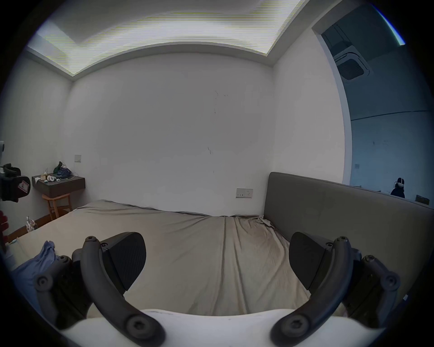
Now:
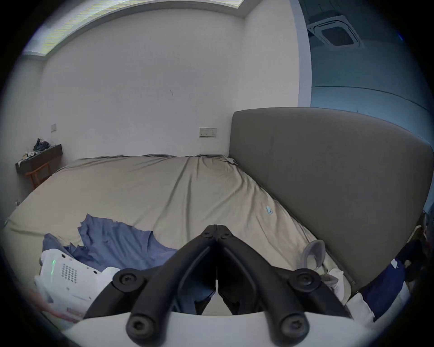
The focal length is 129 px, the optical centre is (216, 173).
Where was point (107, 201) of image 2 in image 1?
[151, 275]
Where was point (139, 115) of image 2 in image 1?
[174, 170]
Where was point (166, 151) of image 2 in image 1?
[201, 209]
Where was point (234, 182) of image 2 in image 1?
[278, 251]
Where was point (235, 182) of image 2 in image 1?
[278, 252]
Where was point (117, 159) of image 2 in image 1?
[148, 212]
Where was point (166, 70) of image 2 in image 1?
[203, 125]
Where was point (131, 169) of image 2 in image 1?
[167, 230]
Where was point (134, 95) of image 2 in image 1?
[169, 148]
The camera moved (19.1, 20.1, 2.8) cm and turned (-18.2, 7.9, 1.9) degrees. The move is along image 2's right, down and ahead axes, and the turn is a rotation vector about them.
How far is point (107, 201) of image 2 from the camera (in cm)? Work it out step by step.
In image 1: (151, 275)
Lens distortion: too large to triangulate
Depth by eye: about 49.3 cm
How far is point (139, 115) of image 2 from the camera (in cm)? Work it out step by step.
In image 1: (174, 170)
Lens distortion: too large to triangulate
Depth by eye: about 104.8 cm
